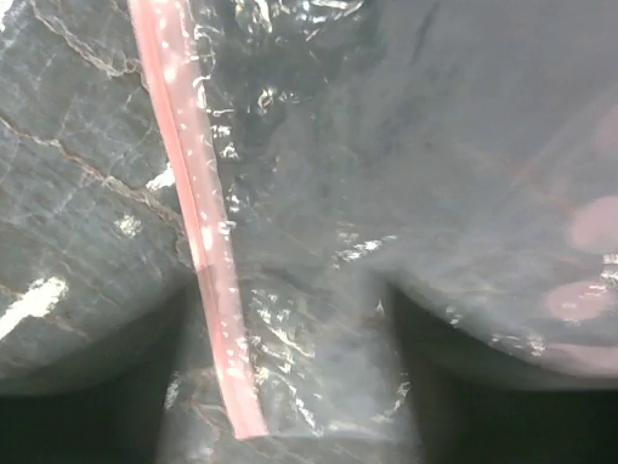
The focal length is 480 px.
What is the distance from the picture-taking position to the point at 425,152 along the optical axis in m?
0.183

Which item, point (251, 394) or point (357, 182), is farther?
point (251, 394)

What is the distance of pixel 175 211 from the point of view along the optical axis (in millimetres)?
187

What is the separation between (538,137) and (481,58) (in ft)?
0.129

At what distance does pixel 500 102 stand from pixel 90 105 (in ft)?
0.495

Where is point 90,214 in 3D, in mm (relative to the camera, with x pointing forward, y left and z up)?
(185, 87, 7)

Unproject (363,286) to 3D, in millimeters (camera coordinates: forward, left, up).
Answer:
(206, -23, -23)

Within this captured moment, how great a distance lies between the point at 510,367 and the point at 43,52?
0.172m

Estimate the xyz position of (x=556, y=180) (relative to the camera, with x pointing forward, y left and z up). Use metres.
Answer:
(0.191, -0.099, 0.021)

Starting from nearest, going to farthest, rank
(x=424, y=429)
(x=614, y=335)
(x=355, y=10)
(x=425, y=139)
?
1. (x=424, y=429)
2. (x=355, y=10)
3. (x=425, y=139)
4. (x=614, y=335)

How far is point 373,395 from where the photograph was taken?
232 millimetres

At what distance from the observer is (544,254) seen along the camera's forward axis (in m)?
0.205

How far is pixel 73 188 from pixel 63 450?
0.139 m

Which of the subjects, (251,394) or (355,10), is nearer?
(355,10)

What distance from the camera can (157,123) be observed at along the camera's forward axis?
0.565 feet

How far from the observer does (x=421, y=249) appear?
200 millimetres

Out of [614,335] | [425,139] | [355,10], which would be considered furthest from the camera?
[614,335]

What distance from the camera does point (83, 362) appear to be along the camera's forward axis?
0.080 m

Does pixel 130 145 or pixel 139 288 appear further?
pixel 139 288

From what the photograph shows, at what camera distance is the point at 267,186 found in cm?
18.5

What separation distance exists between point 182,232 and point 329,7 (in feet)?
0.332

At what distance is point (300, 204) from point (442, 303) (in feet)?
0.258

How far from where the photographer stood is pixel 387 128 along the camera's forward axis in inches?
7.01
